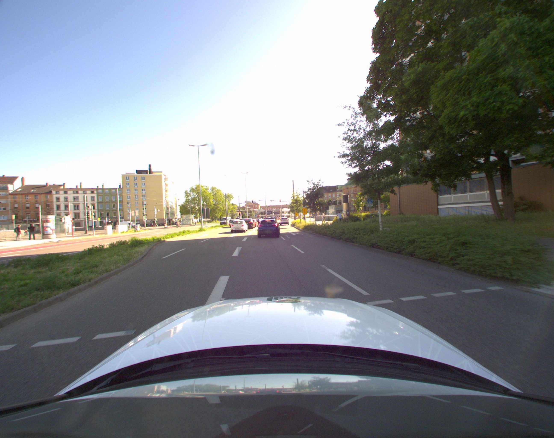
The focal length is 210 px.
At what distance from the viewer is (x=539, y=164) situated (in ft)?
25.4

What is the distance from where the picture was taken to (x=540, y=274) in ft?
14.1

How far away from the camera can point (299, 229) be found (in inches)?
1068

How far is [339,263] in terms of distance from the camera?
6.83 metres

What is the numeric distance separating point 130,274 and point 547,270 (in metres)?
10.4

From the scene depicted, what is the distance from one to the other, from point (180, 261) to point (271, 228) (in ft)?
29.7

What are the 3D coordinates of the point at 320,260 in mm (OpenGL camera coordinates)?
(1409, -1488, -7355)

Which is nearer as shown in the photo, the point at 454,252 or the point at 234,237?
the point at 454,252

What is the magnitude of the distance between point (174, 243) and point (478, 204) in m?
29.0

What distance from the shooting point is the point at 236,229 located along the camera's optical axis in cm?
2328

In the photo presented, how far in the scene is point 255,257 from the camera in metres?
8.20

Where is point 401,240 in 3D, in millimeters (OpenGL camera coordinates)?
(4446, -847, -7666)

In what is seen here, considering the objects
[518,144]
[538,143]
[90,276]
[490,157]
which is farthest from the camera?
[490,157]

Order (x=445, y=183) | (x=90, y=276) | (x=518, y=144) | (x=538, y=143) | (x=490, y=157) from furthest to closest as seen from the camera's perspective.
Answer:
(x=445, y=183), (x=490, y=157), (x=518, y=144), (x=538, y=143), (x=90, y=276)

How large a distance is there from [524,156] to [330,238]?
31.0 feet

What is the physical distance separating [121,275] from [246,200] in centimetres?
4650

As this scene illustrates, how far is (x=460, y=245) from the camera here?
5.70 meters

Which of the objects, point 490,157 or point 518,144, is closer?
point 518,144

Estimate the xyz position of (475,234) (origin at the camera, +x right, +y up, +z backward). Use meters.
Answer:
(5.70, -0.48, -6.07)

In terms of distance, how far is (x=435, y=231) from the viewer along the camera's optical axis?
664 centimetres

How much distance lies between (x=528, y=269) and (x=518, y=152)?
661 centimetres

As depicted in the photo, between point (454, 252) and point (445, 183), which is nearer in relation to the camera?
point (454, 252)

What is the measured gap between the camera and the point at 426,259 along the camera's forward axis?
656 cm
